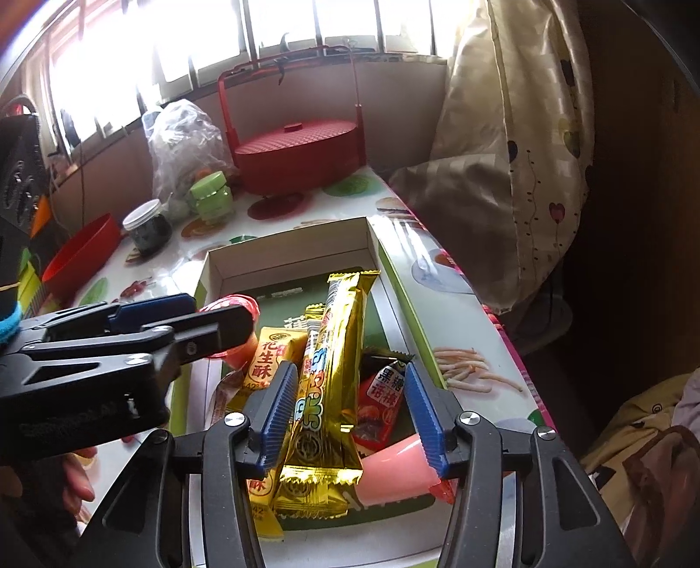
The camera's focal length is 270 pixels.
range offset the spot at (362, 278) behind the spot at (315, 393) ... 4.9 centimetres
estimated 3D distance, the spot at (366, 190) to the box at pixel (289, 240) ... 17.2 centimetres
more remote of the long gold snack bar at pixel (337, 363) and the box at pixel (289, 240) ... the box
